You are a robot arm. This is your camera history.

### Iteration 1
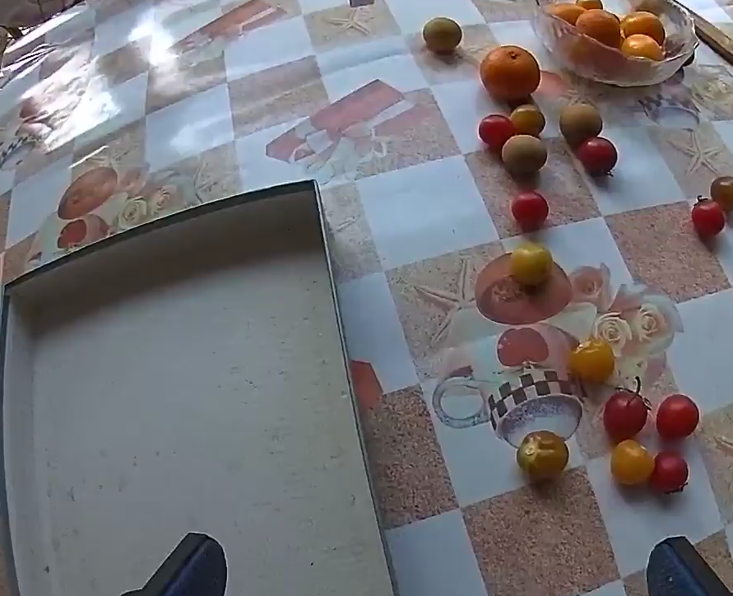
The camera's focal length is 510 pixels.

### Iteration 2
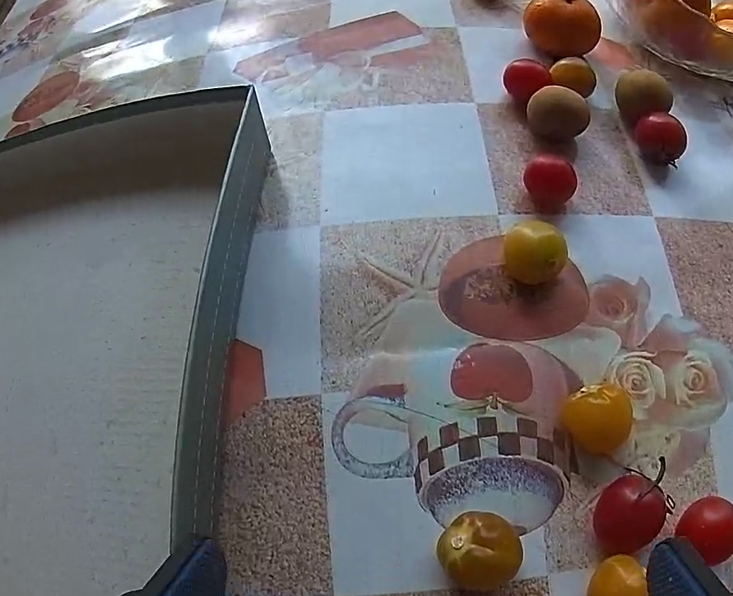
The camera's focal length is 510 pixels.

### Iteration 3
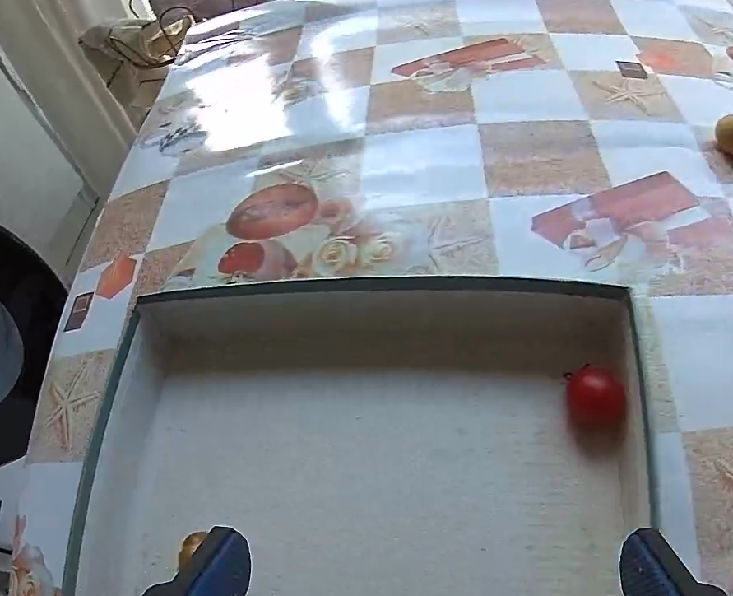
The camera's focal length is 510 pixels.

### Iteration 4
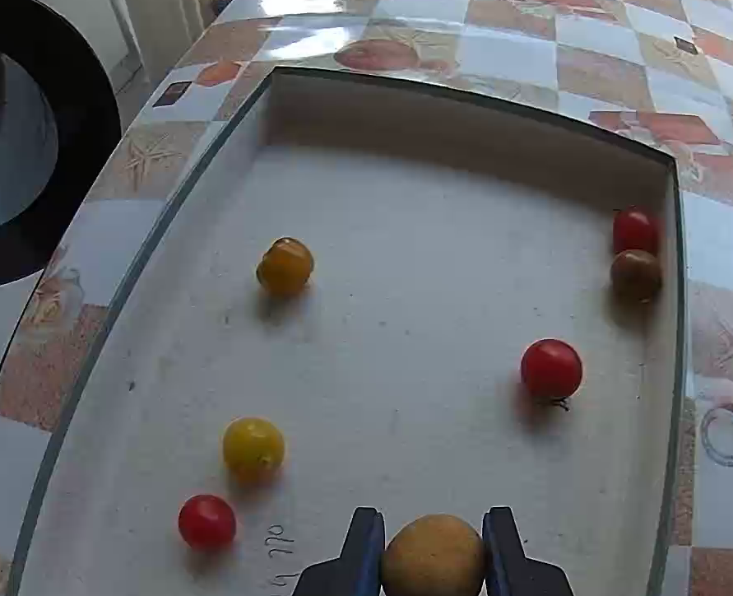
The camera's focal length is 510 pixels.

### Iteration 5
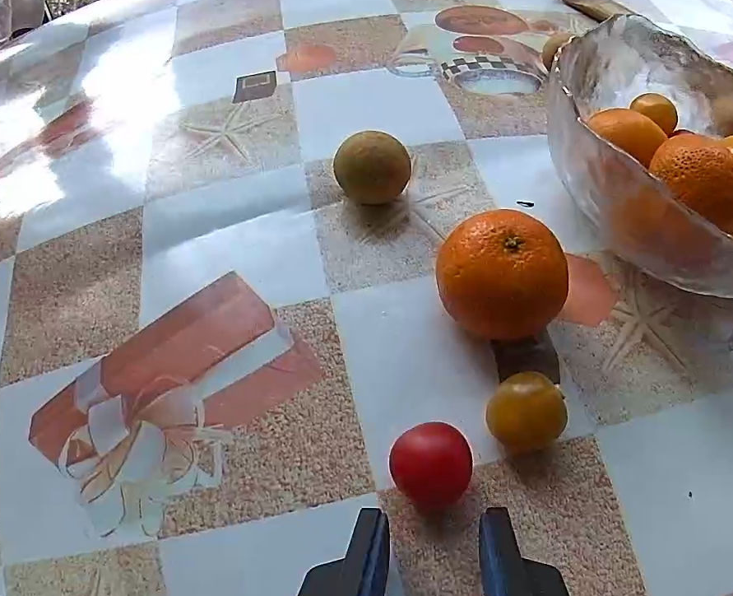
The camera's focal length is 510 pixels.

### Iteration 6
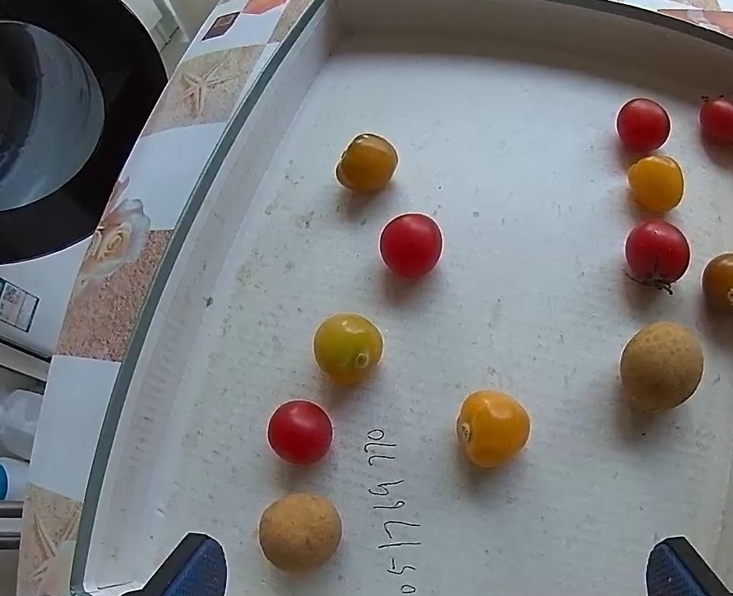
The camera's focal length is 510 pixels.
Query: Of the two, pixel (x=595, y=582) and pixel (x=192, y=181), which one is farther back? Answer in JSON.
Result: {"estimate": "pixel (x=192, y=181)"}
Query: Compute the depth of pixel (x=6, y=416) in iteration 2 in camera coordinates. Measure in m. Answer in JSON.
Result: {"estimate_m": 0.163}
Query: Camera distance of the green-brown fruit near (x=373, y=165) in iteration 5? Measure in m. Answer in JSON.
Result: {"estimate_m": 0.168}
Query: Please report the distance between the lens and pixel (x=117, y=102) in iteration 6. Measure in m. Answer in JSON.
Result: {"estimate_m": 0.531}
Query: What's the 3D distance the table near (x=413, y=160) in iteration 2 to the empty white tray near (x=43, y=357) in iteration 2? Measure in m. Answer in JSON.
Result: {"estimate_m": 0.167}
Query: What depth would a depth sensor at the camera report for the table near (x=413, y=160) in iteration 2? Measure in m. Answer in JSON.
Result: {"estimate_m": 0.199}
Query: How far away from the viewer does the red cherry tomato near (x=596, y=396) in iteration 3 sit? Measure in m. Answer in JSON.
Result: {"estimate_m": 0.162}
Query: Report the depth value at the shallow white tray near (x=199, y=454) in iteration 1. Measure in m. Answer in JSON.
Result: {"estimate_m": 0.239}
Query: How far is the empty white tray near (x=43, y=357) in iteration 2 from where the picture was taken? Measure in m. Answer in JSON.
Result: {"estimate_m": 0.172}
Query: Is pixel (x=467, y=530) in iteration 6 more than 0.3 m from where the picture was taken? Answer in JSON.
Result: {"estimate": false}
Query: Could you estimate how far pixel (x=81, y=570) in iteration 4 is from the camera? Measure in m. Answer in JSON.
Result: {"estimate_m": 0.159}
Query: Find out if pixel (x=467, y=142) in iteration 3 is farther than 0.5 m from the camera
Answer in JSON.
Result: {"estimate": false}
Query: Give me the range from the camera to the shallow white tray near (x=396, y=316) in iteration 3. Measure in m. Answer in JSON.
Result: {"estimate_m": 0.203}
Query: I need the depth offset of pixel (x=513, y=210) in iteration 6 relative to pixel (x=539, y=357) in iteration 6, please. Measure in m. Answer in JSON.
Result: {"estimate_m": 0.025}
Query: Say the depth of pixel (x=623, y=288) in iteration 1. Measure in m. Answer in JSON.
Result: {"estimate_m": 0.255}
